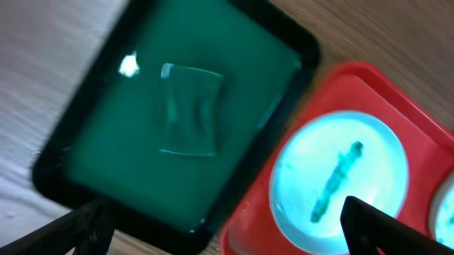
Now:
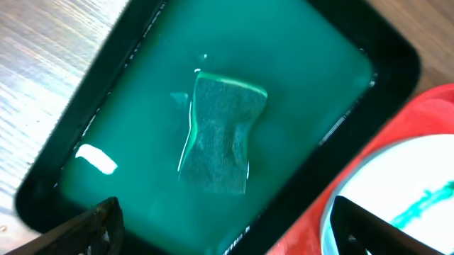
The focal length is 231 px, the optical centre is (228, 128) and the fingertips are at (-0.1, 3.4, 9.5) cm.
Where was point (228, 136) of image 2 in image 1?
[196, 111]
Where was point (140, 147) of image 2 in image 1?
[129, 129]
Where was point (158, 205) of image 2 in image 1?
[148, 178]
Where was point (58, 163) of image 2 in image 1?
[64, 144]
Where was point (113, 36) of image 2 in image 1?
[106, 44]
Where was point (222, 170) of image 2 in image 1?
[195, 137]
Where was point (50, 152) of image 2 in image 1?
[59, 135]
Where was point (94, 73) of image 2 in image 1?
[89, 77]
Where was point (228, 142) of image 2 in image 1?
[196, 115]
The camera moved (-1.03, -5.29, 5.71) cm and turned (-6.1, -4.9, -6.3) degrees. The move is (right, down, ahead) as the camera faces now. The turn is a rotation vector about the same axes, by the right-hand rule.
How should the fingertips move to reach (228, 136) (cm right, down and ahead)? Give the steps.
Match in image 1: (196, 111)
Lens distortion: small
With the camera's turn undone = (196, 111) rotated by (6.1, 4.9, 6.3) degrees = (219, 84)
Shift in y = 84 - 136 = -52 px
Pixels from centre = 84 - 128 = -44 px
Depth = (focal length * move down - pixels from centre * move ahead) / shift = (231 * (-5.29) - (-44) * 5.71) / (-52) = (-1221.99 - (-251.24)) / (-52) = -970.75 / (-52) = 18.7 cm
Right of the camera = (x - centre x) * depth / focal length = (228 - 228) * 18.7 / 231 = 0.0 cm
Down from the camera = (y - centre y) * depth / focal length = (136 - 128) * 18.7 / 231 = 0.6 cm
Offset = (right, down, depth) - fingertips = (0.0, 0.6, 18.7) - (-0.1, 3.4, 9.5) = (0.1, -2.8, 9.2) cm
Would the fingertips close on that exact spot? no
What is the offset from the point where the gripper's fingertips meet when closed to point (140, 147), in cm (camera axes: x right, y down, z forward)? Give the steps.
Match in image 1: (129, 129)
Lens distortion: small
With the camera's turn undone = (129, 129) rotated by (6.1, 4.9, 6.3) degrees = (153, 95)
Shift in y = 95 - 147 = -52 px
Pixels from centre = 95 - 128 = -33 px
Depth = (focal length * move down - pixels from centre * move ahead) / shift = (231 * (-5.29) - (-33) * 5.71) / (-52) = (-1221.99 - (-188.43)) / (-52) = -1033.56 / (-52) = 19.9 cm
Right of the camera = (x - centre x) * depth / focal length = (140 - 228) * 19.9 / 231 = -7.6 cm
Down from the camera = (y - centre y) * depth / focal length = (147 - 128) * 19.9 / 231 = 1.6 cm
Offset = (right, down, depth) - fingertips = (-7.6, 1.6, 19.9) - (-0.1, 3.4, 9.5) = (-7.5, -1.8, 10.4) cm
Would the fingertips close on that exact spot? no
